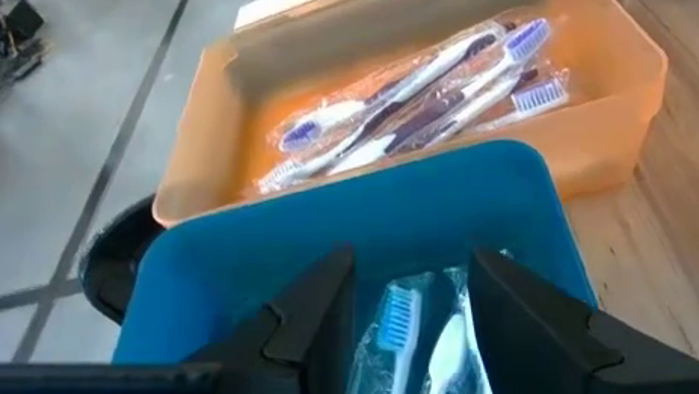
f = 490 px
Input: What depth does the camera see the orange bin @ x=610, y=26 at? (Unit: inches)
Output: 9.3 inches from the camera.
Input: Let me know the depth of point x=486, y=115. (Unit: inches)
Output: It's 11.1 inches away.
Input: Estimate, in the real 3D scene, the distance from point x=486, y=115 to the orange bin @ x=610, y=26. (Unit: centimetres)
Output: approx 7.8 centimetres
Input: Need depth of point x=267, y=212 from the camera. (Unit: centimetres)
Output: It's roughly 23.1 centimetres from the lens.
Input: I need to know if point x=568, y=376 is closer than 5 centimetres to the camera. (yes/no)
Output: No.
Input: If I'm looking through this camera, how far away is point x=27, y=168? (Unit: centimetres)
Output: The camera is 243.3 centimetres from point x=27, y=168.
